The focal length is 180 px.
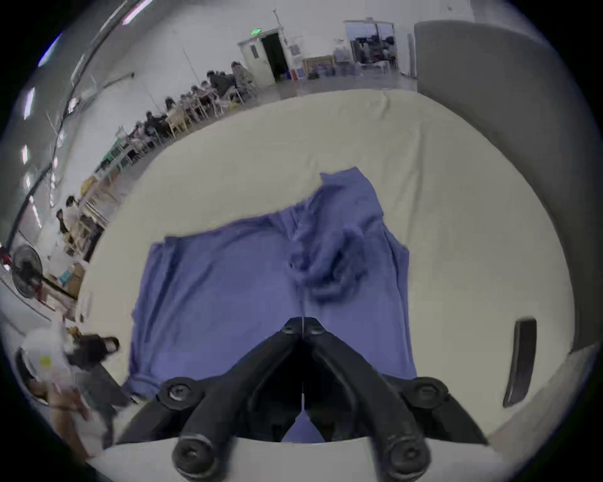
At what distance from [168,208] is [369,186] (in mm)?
576

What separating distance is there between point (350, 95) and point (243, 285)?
1043 millimetres

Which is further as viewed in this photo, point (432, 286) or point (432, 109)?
point (432, 109)

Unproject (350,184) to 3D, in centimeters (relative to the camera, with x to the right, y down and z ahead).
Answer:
(9.5, -11.0, 32.7)

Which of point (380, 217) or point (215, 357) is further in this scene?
point (380, 217)

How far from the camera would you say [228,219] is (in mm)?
358

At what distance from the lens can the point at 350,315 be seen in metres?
0.206

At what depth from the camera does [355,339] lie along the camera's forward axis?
0.617ft

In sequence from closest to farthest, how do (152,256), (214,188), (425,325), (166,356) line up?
1. (425,325)
2. (166,356)
3. (152,256)
4. (214,188)

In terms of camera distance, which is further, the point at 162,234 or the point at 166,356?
the point at 162,234

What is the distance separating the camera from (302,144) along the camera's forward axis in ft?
1.543

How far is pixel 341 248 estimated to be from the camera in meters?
0.246

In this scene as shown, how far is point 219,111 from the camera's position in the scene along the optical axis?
368.8cm

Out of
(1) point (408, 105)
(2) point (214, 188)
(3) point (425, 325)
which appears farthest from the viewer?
(1) point (408, 105)

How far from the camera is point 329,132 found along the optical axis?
0.484 metres

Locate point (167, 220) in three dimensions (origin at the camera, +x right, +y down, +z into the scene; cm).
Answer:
(-39.3, -6.0, 42.7)

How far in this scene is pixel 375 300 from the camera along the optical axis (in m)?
0.208

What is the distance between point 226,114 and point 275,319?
4.888 m

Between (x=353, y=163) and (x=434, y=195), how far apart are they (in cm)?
19.0

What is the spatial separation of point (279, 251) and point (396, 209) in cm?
21.4

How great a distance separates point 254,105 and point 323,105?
3.813 metres

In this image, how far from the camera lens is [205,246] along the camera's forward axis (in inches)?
12.94

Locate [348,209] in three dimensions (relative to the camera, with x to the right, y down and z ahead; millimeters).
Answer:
(78, -53, 290)
